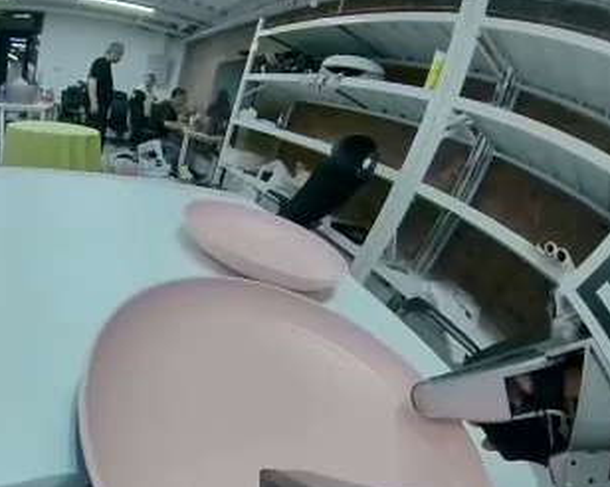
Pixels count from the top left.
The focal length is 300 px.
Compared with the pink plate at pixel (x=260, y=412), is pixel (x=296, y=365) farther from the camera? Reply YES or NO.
YES
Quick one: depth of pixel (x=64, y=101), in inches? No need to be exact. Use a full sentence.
Measured from the camera, pixel (x=64, y=101) is 187 inches away.
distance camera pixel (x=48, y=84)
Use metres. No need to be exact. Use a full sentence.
The depth of pixel (x=48, y=84) is 4.51 metres.
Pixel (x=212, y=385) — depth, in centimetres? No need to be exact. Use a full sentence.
The estimated depth of pixel (x=212, y=385) from the camera is 18 centimetres.
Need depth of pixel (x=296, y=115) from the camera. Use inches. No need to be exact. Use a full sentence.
In camera coordinates, pixel (x=296, y=115) has a depth of 129 inches.
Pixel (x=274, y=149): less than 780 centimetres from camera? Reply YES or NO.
YES
